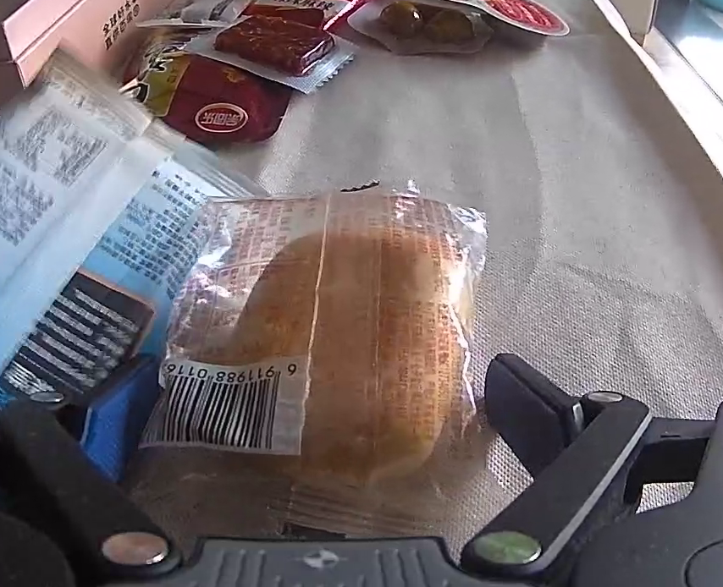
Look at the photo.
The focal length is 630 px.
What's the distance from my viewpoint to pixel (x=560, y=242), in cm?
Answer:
about 20.4 cm
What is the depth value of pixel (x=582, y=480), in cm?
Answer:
about 7.3 cm
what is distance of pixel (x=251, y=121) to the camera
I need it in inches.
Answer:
about 9.8 in
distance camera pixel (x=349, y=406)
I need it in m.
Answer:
about 0.114 m
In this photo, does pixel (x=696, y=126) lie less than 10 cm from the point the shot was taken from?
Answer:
no
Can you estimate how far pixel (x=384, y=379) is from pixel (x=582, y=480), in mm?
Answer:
about 49 mm
